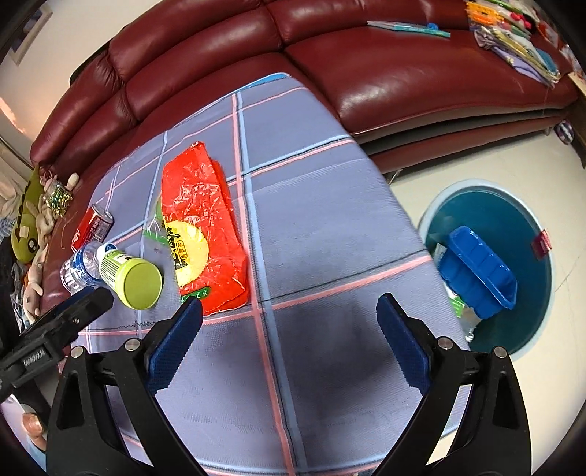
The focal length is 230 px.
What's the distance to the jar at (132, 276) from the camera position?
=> About 189 mm from the camera.
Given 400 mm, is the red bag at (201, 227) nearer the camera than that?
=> Yes
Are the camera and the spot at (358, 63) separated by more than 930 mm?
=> No
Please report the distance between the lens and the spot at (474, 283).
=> Estimated at 213 mm.
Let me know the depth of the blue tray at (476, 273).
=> 202 mm or so.
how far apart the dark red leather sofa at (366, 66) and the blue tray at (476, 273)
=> Roughly 508 mm in a straight line.
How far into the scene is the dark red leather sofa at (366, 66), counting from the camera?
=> Depth: 411 mm.
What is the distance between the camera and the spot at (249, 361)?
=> Roughly 165 mm from the viewpoint.
